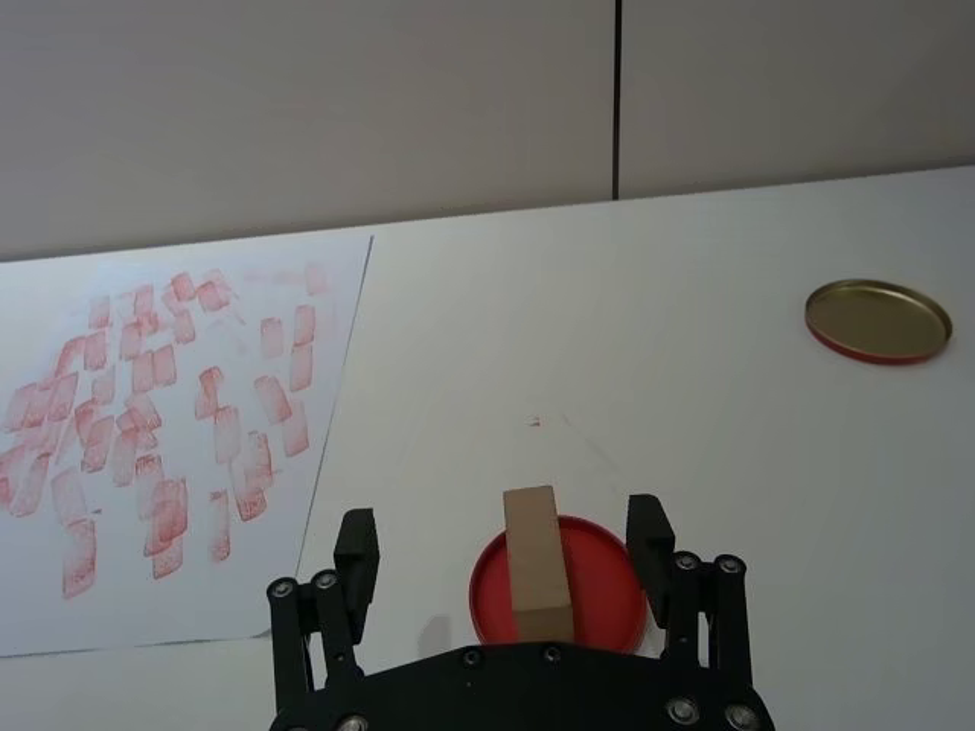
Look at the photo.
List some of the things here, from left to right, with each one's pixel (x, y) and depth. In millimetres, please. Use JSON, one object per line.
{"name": "white paper sheet", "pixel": [160, 462], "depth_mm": 301}
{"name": "wooden block", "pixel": [541, 599], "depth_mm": 184}
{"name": "red ink pad", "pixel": [610, 605], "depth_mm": 216}
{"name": "gold metal lid", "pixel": [864, 320], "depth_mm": 314}

